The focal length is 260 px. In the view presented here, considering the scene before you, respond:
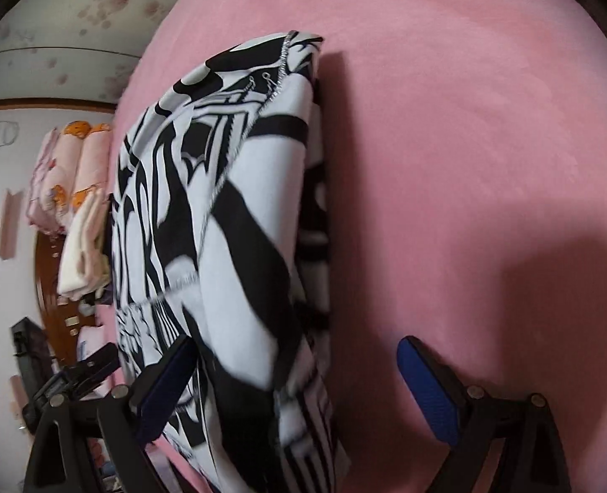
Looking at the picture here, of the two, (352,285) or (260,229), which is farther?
(352,285)

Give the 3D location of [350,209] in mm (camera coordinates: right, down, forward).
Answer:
(18, -14, 99)

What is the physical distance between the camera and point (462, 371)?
0.226ft

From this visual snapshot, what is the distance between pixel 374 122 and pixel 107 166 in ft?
5.241

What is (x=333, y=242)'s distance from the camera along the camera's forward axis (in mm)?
105

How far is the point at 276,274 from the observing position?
7.5 cm

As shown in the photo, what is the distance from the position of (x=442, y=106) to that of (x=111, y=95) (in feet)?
9.076

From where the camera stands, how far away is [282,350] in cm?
7.5

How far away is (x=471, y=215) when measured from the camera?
0.218 feet

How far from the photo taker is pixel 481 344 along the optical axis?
0.065 m

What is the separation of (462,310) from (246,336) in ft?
0.226

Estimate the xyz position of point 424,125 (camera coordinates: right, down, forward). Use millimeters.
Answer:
(42, -42, 75)

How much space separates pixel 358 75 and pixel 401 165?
0.155ft

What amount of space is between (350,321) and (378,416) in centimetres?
4.7

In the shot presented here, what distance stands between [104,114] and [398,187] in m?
2.809

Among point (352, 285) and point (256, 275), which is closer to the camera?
point (256, 275)

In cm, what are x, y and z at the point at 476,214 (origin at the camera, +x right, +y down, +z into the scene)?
(5.3, -1.1, 6.5)

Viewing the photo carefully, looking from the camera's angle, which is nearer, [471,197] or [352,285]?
[471,197]

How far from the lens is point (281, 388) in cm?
7.3

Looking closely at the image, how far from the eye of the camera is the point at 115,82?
4.857 ft

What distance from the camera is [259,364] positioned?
0.073 metres
